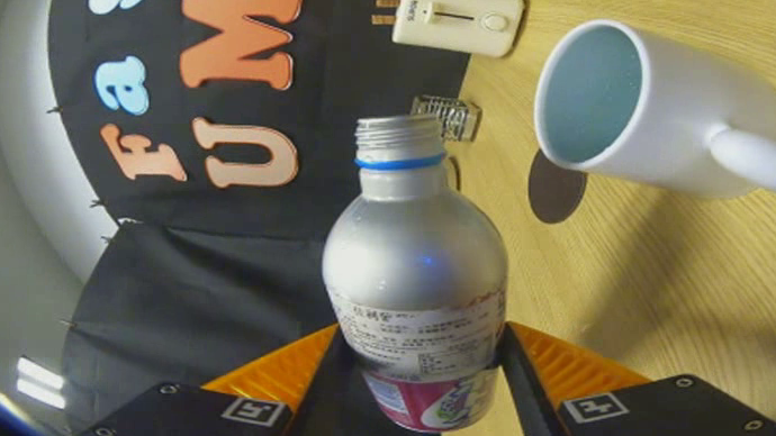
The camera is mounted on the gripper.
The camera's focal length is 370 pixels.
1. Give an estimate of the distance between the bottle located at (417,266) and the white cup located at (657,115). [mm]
About 97mm.
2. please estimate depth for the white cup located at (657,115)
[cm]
About 10.1cm.
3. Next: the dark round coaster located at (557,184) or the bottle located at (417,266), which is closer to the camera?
The bottle.
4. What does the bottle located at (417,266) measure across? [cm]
About 5.6cm.
